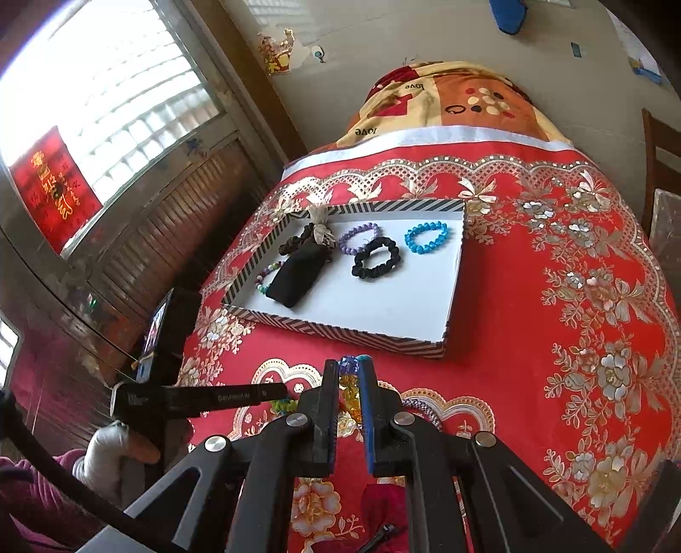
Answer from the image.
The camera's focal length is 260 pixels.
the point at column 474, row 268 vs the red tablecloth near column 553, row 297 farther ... point at column 474, row 268
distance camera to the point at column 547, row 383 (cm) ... 18
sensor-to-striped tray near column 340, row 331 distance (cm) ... 27
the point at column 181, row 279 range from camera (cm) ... 60
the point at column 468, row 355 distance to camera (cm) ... 23
